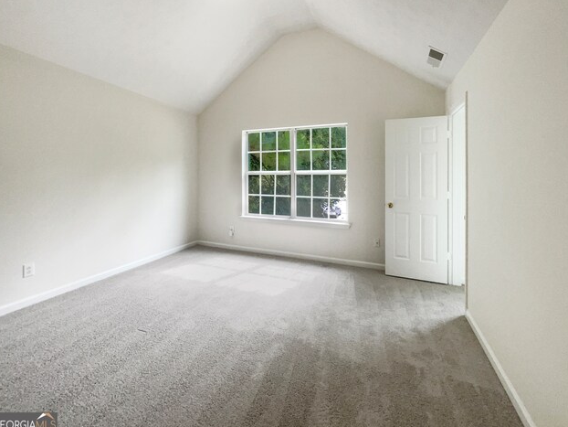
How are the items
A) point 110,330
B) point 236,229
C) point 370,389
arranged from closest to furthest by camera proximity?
point 370,389, point 110,330, point 236,229

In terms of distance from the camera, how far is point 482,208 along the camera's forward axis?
83.4 inches

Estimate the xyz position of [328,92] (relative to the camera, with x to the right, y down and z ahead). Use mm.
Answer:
(673, -1826, 4169)

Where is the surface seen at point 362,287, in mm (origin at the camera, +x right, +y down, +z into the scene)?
(934, 883, 3272)

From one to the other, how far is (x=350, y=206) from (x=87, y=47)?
12.2 ft

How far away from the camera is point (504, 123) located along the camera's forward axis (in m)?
1.73

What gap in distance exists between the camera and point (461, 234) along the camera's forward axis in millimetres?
3297

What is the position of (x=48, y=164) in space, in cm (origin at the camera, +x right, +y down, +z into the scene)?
(-249, -52, 292)

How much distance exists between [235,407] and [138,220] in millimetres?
3358

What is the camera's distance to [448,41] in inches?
94.4

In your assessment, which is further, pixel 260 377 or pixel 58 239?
pixel 58 239

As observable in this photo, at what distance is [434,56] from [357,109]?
4.21 feet

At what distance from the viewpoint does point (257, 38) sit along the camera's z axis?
4213 millimetres

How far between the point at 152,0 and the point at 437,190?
3822 mm

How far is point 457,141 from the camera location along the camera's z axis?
3242mm

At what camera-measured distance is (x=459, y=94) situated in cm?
279

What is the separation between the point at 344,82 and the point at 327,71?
0.34 meters

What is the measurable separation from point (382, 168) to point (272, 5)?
264 cm

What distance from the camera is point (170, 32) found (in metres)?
3.35

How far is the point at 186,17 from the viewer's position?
3292 mm

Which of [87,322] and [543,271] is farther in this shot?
[87,322]

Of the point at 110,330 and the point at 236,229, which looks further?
the point at 236,229

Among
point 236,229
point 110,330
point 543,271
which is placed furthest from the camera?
point 236,229
